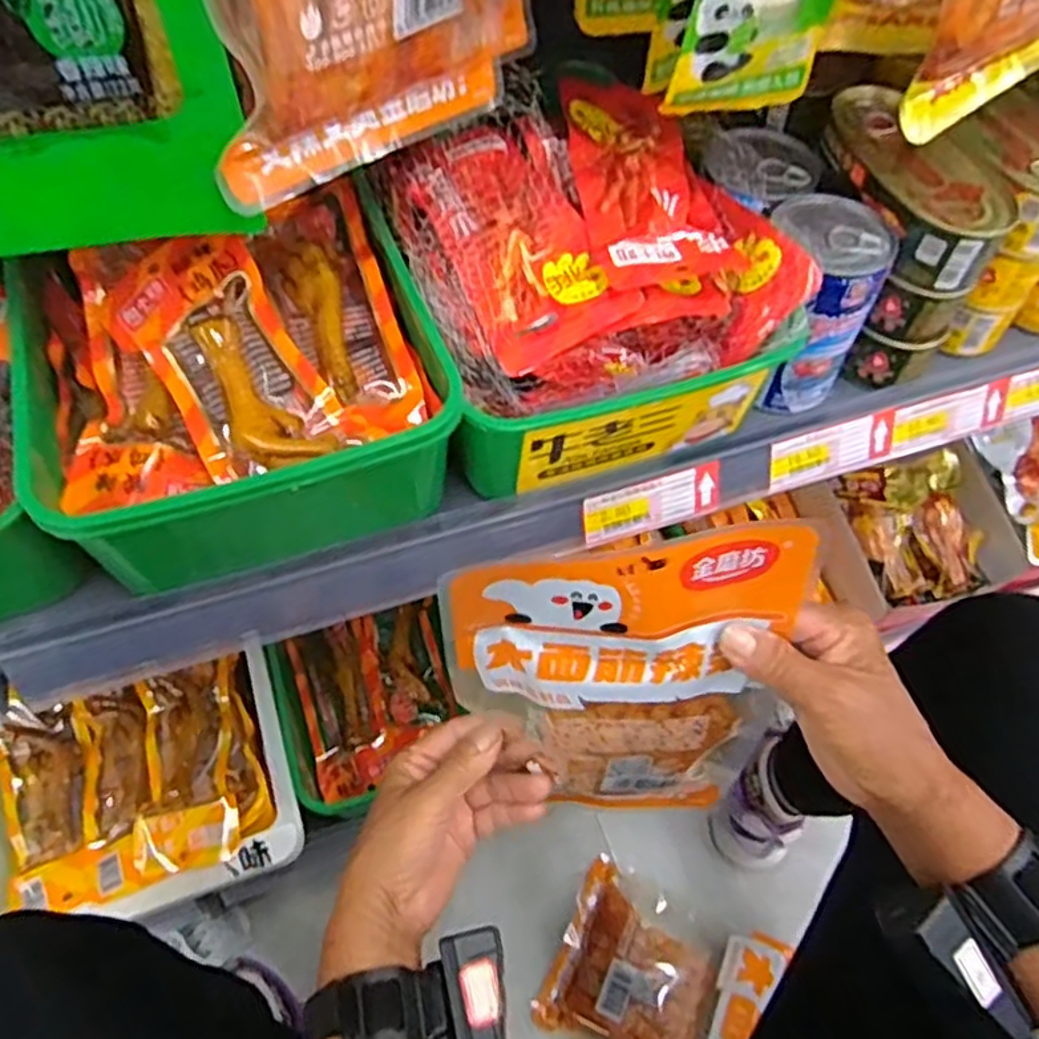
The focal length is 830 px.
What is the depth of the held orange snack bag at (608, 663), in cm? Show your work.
Edge pixels: (441, 596), (812, 596)
True size ≈ 18.9 cm
Size in pixels = 812 - 441 = 371 px
Distance from the camera = focal length × true size / size in pixels = 830 × 18.9 / 371 = 42.3 cm
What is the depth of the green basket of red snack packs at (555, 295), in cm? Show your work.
Edge pixels: (507, 64), (655, 458)
True size ≈ 24.5 cm
Size in pixels = √((655 - 507)² + (458 - 64)²) = 421 px
Distance from the camera = focal length × true size / size in pixels = 830 × 24.5 / 421 = 48.3 cm
